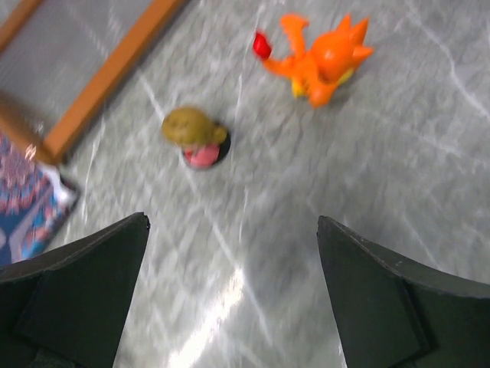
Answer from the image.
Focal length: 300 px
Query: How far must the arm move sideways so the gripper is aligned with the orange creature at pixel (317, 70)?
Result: About 58 millimeters to the right.
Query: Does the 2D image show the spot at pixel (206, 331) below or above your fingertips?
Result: The spot at pixel (206, 331) appears below the fingertips in the 2D image.
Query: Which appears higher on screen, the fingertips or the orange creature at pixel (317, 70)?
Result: The orange creature at pixel (317, 70) is higher in the picture.
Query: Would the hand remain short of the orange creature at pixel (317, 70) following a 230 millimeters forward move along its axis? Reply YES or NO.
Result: NO
